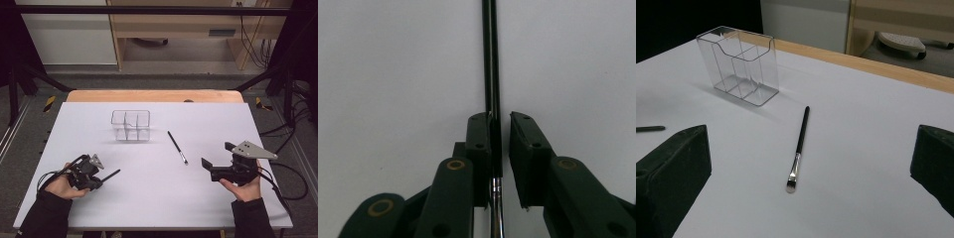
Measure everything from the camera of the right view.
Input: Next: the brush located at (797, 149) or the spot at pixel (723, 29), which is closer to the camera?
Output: the brush located at (797, 149)
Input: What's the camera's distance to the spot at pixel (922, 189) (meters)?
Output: approximately 0.243 meters
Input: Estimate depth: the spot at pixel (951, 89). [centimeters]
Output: approximately 41.3 centimeters
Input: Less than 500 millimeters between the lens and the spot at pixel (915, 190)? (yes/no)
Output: yes
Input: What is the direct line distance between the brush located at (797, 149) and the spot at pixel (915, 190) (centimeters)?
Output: approximately 14.4 centimeters
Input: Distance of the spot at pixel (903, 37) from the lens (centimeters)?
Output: approximately 180.3 centimeters
